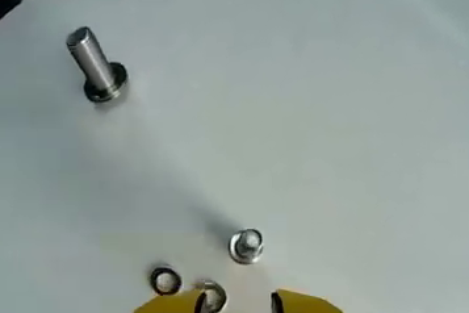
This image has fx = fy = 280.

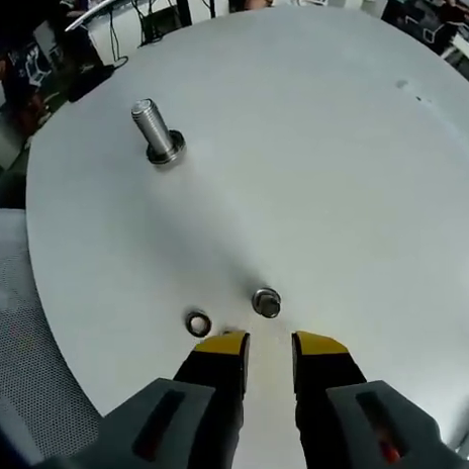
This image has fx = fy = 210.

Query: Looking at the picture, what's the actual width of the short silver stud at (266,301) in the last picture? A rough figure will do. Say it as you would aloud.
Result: Two centimetres
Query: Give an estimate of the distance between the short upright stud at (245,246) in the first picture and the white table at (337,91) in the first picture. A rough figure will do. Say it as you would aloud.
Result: Thirteen centimetres
